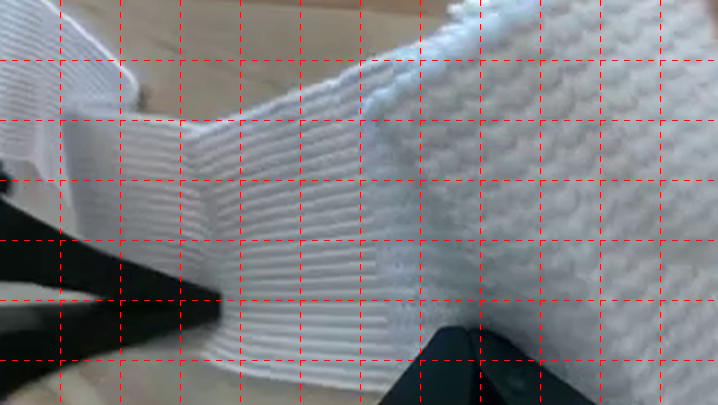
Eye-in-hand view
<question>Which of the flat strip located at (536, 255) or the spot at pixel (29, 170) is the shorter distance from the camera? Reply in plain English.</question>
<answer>The flat strip located at (536, 255), I think.</answer>
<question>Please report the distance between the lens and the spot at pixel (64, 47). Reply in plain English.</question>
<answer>Maybe 28.0 cm.</answer>
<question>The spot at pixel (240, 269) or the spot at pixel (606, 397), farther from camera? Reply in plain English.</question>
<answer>That's the spot at pixel (240, 269).</answer>
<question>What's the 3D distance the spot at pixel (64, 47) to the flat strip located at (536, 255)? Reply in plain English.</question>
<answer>That's roughly 23.7 cm.</answer>
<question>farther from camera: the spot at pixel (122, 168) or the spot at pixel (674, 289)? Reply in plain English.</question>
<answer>My answer is the spot at pixel (122, 168).</answer>
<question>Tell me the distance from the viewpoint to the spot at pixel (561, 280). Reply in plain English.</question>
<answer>9.8 cm.</answer>
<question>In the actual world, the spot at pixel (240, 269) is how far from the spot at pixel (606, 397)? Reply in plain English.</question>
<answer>~12.9 cm</answer>
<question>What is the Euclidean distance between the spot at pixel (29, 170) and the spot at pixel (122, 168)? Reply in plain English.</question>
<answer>The distance is about 11.8 cm.</answer>
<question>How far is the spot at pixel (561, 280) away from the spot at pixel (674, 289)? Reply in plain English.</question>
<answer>I'd say 1.6 cm.</answer>
